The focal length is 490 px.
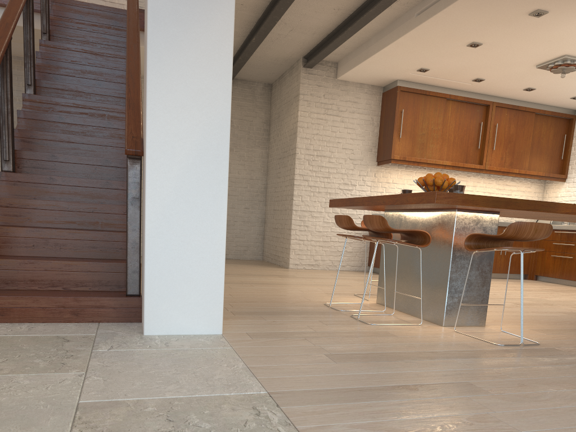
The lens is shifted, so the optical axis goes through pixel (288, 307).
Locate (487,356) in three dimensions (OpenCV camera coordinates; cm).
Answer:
(113, 28, 276)

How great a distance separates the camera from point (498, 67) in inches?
247

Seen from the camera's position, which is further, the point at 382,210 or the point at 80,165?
the point at 382,210

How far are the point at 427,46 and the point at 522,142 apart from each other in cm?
304

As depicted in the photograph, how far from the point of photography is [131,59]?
3.69 meters

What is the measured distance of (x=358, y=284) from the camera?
5929mm

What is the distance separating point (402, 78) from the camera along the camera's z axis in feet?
22.9

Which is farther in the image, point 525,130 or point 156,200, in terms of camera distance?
point 525,130

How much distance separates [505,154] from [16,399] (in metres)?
8.02

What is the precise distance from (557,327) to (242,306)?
2.48 meters

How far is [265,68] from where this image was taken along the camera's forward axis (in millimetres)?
7652

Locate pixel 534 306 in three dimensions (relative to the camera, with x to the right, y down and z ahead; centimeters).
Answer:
(247, -1, 493)

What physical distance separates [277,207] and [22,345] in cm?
606

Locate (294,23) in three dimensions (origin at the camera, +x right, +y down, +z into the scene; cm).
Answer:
(8, -340, 586)

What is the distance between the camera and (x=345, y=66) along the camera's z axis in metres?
6.90

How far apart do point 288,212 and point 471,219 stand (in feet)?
14.1

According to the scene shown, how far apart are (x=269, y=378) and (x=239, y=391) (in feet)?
0.71

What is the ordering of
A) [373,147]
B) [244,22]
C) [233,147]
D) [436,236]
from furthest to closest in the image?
1. [233,147]
2. [373,147]
3. [244,22]
4. [436,236]

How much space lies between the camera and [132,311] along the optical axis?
306 cm

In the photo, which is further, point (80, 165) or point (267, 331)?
point (80, 165)

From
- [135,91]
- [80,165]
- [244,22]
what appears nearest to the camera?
[135,91]

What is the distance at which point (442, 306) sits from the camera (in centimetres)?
357

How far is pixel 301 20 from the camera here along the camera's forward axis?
5771 millimetres
